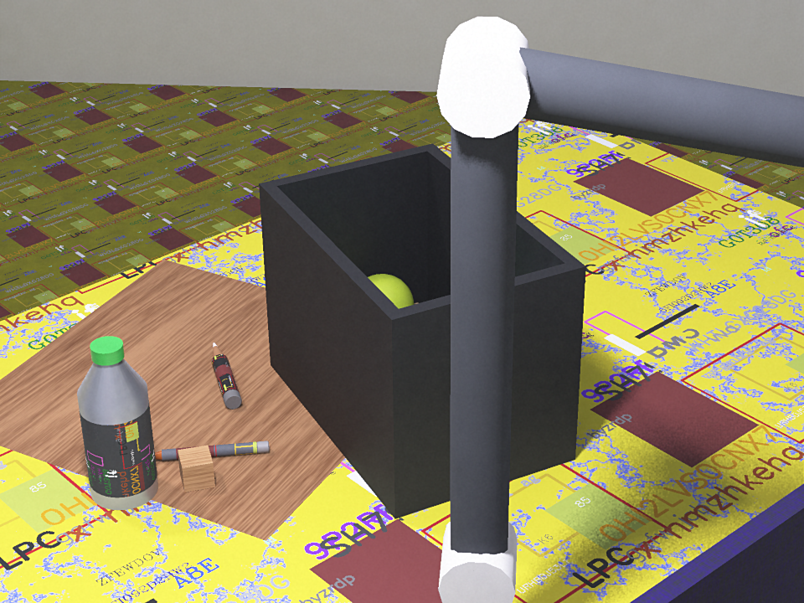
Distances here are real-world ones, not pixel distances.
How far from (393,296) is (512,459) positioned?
23.0cm

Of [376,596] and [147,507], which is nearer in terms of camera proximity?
[376,596]

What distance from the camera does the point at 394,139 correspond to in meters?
4.32

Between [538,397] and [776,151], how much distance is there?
523 mm

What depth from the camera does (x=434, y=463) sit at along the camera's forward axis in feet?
4.88

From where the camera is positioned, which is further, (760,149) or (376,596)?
(376,596)

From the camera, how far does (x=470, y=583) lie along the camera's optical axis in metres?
1.23

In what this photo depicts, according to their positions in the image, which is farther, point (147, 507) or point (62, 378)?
point (62, 378)

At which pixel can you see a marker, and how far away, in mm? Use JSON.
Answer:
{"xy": [219, 450], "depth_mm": 1577}

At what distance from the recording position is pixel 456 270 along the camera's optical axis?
1.11 metres

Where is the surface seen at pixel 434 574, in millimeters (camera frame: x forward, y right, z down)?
(1428, 29, 245)

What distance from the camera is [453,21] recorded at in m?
4.48

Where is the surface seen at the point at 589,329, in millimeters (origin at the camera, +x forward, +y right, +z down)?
(1781, 210, 31)

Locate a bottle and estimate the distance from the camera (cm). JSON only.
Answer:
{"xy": [116, 430], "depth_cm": 146.5}

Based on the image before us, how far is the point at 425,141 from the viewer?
14.138 feet

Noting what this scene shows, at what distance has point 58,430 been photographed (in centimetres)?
162.5

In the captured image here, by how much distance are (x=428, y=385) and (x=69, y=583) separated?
0.37 m

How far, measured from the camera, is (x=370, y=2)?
447.4 cm

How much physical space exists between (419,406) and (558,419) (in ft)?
0.54
